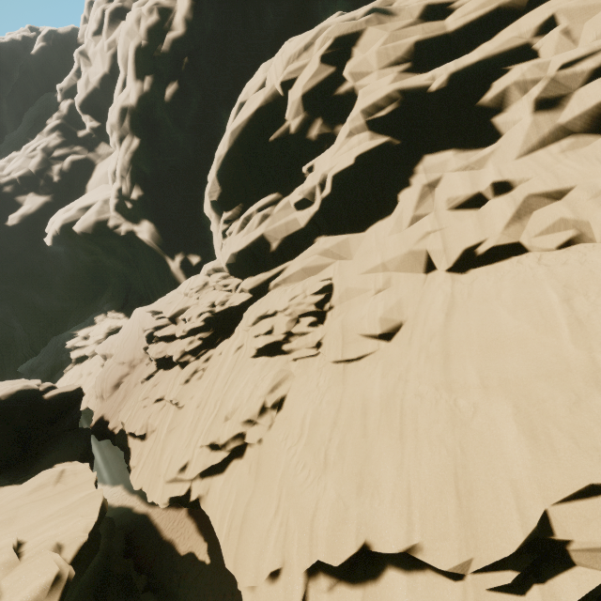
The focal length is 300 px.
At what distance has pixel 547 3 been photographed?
1014cm

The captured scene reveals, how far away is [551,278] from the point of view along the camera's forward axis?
7.66 m

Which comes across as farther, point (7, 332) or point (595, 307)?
point (7, 332)

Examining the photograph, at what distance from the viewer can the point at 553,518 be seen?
181 inches

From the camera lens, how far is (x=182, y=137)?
3206cm

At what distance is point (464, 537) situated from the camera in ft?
17.0

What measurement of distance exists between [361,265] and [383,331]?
12.2 ft

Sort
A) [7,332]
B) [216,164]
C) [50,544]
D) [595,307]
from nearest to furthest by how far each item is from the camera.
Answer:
[595,307]
[50,544]
[216,164]
[7,332]

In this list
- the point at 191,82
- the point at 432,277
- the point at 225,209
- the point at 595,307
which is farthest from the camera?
the point at 191,82

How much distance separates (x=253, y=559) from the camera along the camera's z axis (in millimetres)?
7570

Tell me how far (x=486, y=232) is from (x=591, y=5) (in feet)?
23.9

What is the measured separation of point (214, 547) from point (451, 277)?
73.8 feet

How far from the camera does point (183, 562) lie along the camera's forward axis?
20047 mm

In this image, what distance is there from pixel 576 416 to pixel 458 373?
2.43 m

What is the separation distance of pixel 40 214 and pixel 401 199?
169ft

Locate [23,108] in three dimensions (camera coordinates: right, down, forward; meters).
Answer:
(-53.62, -37.11, 58.06)

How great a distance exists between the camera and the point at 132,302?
36.5 meters

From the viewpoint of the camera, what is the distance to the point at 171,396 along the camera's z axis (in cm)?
1483

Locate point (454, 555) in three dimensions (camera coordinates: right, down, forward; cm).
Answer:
(264, 438, 516)

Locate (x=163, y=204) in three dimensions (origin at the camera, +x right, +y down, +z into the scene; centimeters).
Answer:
(-1536, -1082, 3378)

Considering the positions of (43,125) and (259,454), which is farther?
(43,125)

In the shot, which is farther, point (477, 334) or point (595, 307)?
point (477, 334)

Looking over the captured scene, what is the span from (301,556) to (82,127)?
207 ft
